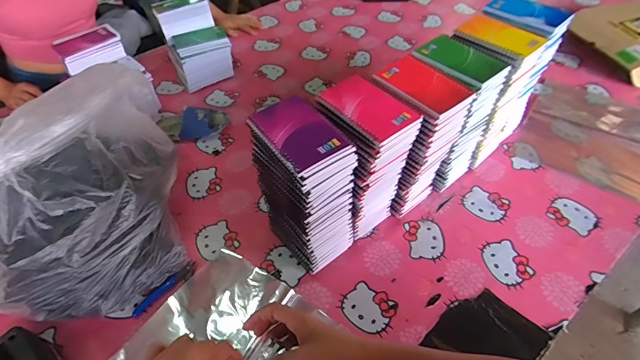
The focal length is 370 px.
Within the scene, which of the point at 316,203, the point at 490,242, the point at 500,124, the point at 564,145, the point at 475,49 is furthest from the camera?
the point at 564,145

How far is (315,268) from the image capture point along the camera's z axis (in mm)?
643

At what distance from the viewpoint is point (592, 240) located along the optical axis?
713mm

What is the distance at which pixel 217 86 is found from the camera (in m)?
1.033

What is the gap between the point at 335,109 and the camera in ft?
1.719

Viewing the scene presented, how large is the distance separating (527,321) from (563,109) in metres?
0.620

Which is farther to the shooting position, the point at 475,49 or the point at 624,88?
the point at 624,88

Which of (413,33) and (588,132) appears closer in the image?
(588,132)

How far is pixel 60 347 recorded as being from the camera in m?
0.592

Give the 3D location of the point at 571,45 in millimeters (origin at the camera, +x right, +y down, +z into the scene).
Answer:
(809, -435, 1210)

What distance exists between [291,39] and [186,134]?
51.7 centimetres

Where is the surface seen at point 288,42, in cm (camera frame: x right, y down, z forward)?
(-10.2, -43.9, 117.7)

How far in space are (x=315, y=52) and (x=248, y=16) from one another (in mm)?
323

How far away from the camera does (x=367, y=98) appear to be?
0.524 metres

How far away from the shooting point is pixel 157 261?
0.627m

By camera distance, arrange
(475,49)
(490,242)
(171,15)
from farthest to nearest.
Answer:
(171,15) > (490,242) > (475,49)

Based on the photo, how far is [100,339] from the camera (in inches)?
23.47

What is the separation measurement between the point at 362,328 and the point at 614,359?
1519 millimetres

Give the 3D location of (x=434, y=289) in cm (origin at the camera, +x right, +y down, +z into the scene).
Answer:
(19.4, 18.6, 63.6)

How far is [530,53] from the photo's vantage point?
2.197 feet

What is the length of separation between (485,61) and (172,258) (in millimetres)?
616

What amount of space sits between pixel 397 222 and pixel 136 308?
0.490 m

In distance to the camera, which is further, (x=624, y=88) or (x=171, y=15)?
(x=624, y=88)
